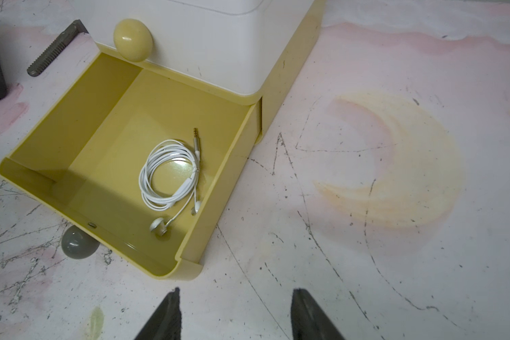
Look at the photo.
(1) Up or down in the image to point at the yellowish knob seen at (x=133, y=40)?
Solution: up
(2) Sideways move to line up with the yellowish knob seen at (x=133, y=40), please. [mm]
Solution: 79 to the left
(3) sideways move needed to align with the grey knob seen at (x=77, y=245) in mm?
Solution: 131 to the left
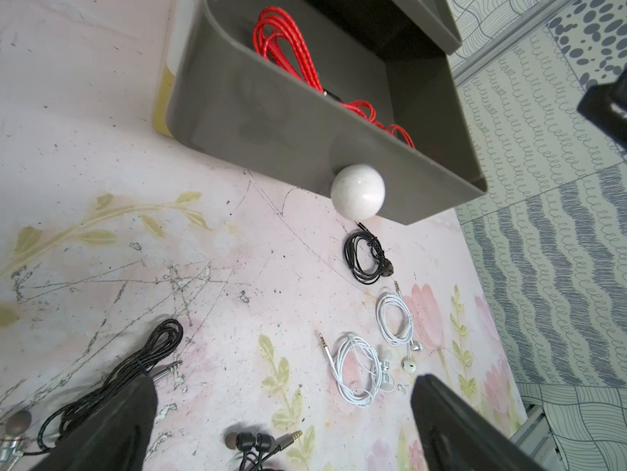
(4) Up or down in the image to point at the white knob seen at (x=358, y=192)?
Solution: up
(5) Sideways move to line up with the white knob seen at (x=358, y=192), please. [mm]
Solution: 38 to the right
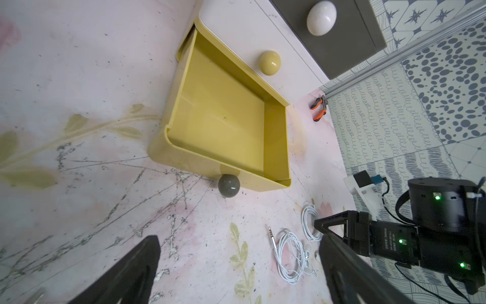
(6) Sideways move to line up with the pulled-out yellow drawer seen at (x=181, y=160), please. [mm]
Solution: 64 to the left
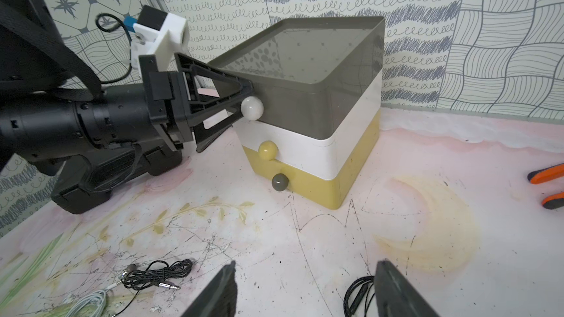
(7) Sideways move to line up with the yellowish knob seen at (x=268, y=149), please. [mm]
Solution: 57 to the left
